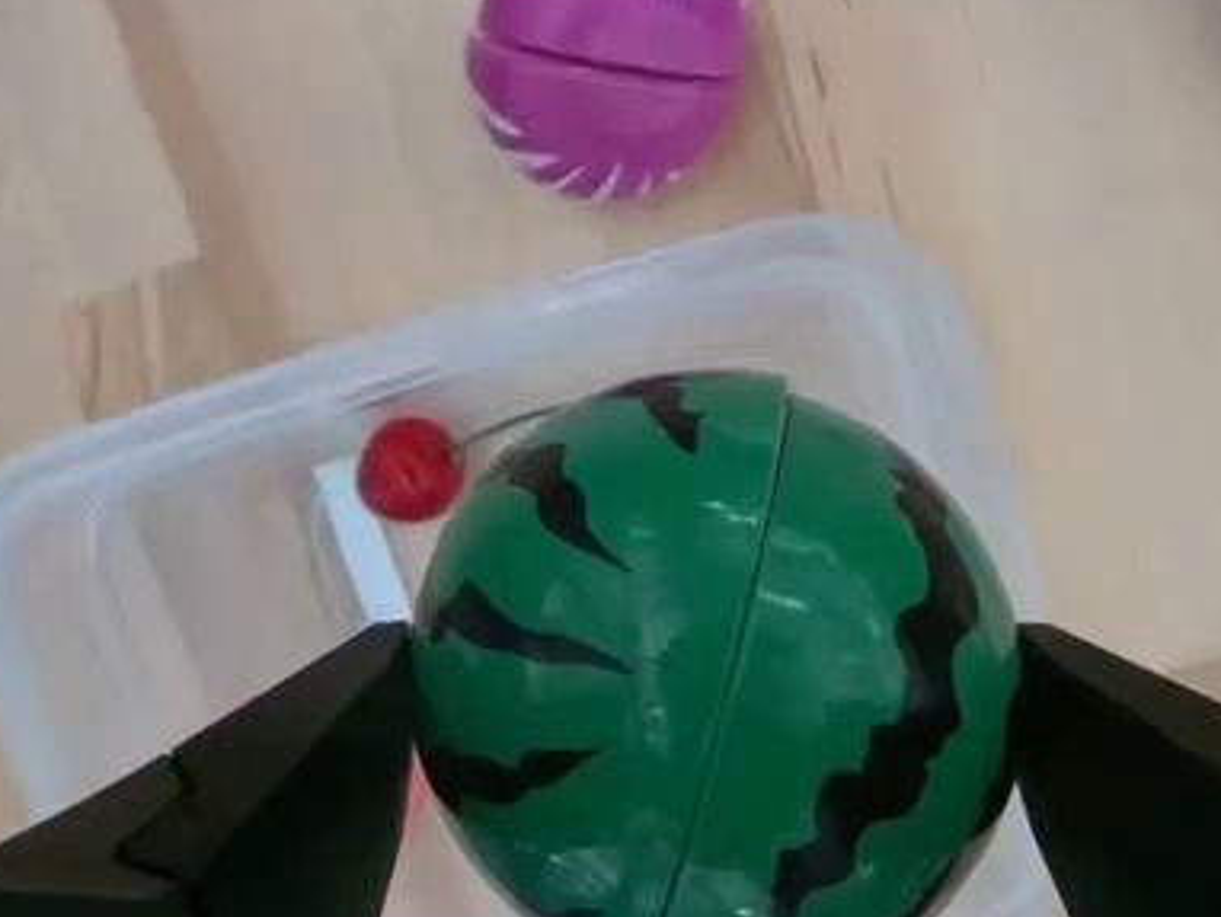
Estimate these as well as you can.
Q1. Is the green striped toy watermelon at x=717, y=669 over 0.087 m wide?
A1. no

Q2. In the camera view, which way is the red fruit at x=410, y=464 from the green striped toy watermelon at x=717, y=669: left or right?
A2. left

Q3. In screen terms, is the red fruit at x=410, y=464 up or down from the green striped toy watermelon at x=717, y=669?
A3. up

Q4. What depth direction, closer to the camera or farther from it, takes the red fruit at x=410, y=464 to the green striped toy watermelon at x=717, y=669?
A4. closer

